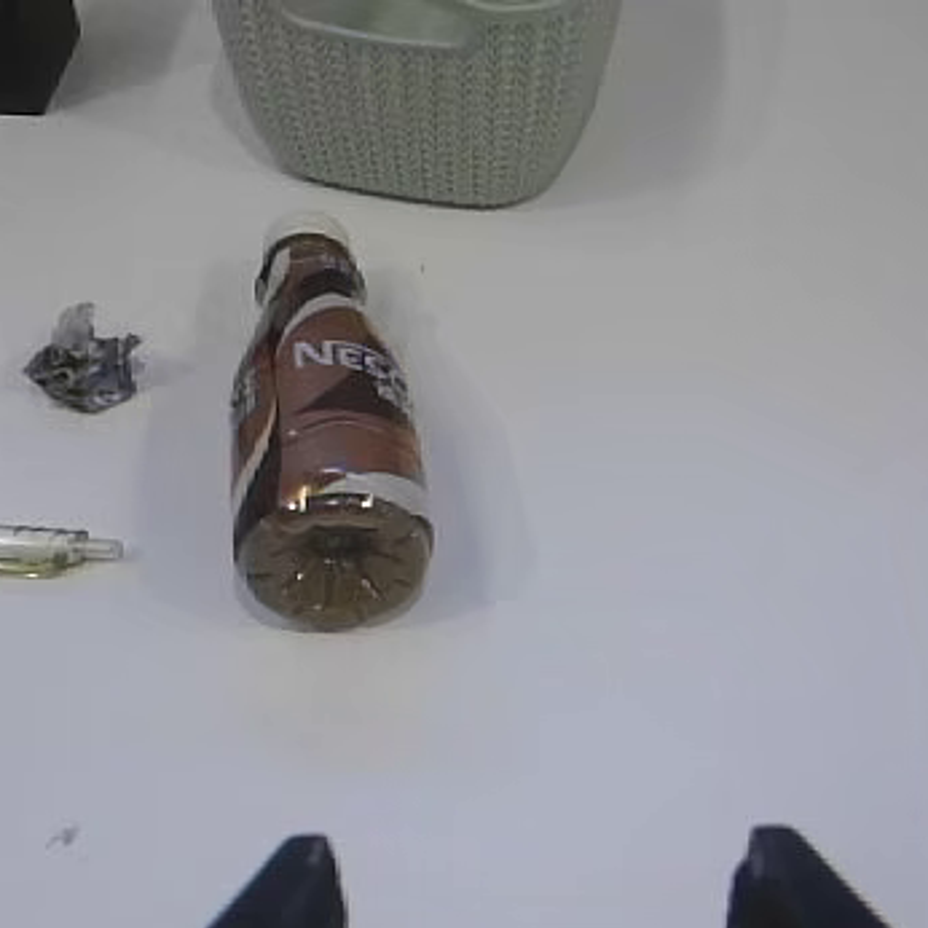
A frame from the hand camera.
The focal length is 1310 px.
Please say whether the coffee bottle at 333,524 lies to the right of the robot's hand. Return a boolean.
False

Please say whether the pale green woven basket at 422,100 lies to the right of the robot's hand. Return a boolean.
False

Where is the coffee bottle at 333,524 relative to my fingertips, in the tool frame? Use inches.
Left by 2.0 in / down by 2.4 in / forward by 9.6 in

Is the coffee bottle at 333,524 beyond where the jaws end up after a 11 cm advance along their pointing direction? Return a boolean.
True

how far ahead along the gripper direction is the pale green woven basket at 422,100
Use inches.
16.7 in

